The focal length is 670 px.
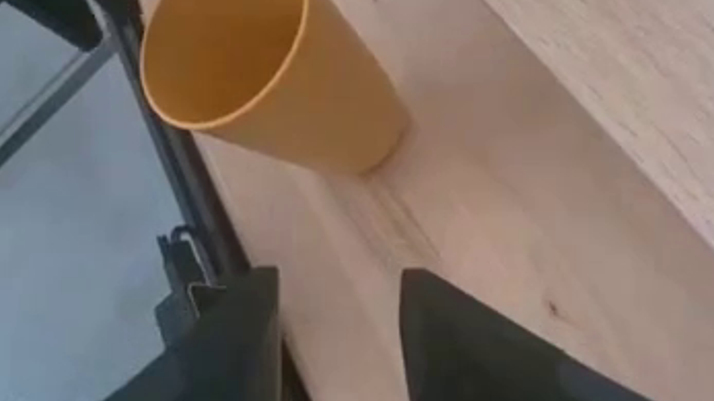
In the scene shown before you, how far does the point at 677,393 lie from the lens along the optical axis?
0.882 feet

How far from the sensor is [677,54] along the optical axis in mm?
162

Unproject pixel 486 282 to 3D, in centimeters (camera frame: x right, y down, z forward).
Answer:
(5.8, 3.7, 31.4)

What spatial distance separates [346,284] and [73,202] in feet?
5.042

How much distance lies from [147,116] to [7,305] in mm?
1534

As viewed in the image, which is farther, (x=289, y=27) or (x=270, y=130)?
(x=289, y=27)

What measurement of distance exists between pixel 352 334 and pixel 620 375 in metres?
0.123

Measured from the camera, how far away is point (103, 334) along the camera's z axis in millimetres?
1519

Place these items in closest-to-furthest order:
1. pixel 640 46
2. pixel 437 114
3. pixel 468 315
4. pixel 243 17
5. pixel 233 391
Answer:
pixel 233 391
pixel 468 315
pixel 640 46
pixel 243 17
pixel 437 114

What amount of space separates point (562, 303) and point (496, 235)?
42 millimetres

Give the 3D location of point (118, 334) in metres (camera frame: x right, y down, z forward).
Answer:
(-0.546, 0.305, 1.497)

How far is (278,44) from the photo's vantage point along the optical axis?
0.323 meters

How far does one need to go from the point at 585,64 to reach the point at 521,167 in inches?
5.98

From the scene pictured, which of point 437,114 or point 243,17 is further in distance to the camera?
point 437,114

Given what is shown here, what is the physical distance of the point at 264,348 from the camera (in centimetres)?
7.7

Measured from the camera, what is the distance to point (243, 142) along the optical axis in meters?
0.280

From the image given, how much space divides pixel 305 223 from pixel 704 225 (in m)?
0.245

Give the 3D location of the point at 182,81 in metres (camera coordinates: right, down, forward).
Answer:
(-0.078, -0.053, 0.293)

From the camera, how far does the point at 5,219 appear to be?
5.992 ft

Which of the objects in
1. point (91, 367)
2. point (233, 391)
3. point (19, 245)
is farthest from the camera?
point (19, 245)

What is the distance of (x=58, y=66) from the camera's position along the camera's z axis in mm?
1896

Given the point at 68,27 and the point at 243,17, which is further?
the point at 243,17

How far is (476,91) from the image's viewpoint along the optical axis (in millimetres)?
341
